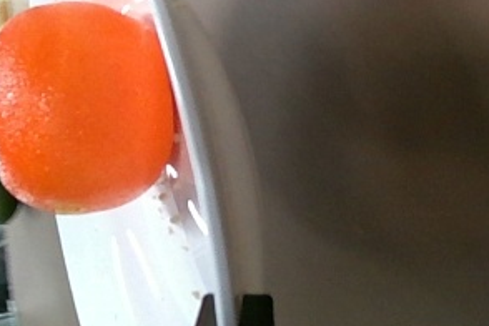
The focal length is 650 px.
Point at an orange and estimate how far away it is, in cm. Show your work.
Position in the image: (79, 82)
Edges: (76, 3), (87, 210)
Apparent span = √((87 − 76)² + (210 − 3)²) = 207 px
Actual span ≈ 6.9 cm
Depth = focal length × actual span ÷ apparent span = 650 × 6.9 ÷ 207 = 21.7 cm
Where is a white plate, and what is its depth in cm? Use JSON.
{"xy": [142, 260], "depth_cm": 26.6}
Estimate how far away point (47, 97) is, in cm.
19.6
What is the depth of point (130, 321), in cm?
27.4
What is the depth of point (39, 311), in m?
1.035
